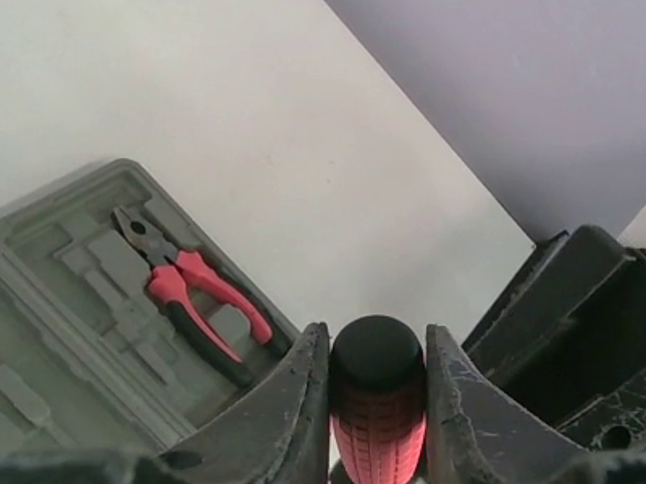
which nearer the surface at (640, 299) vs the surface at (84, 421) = The surface at (640, 299)
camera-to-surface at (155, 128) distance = 547 millimeters
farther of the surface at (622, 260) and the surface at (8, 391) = The surface at (8, 391)
